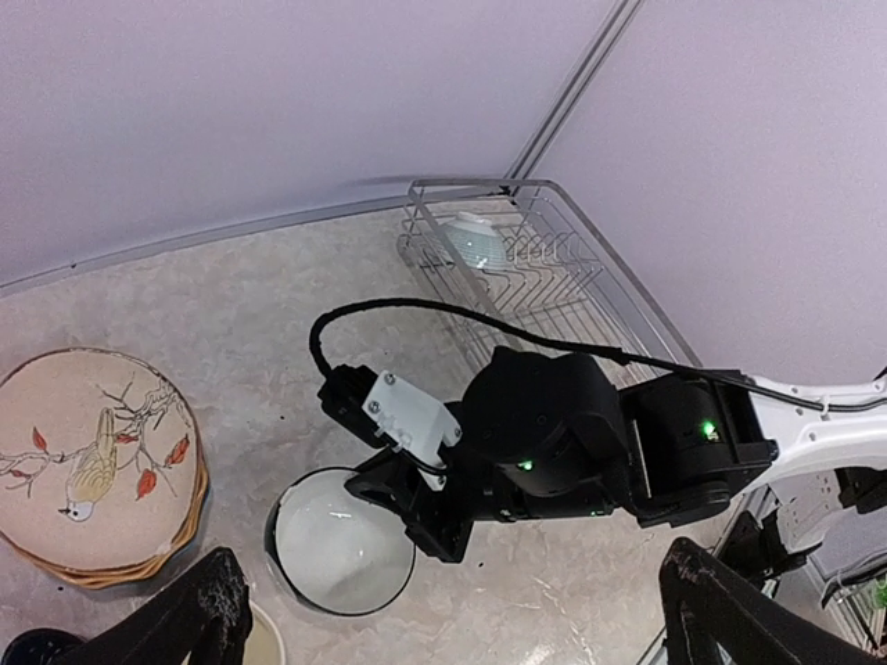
Q: How far is it, along the gripper's heading, from the fingertips to the cream patterned plate seen at (x=103, y=470)? I need it in millimeters. Answer in JSON.
A: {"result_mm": 172}
Q: The cream patterned plate seen at (x=103, y=470) right of the gripper? Answer in JSON.
A: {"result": false}
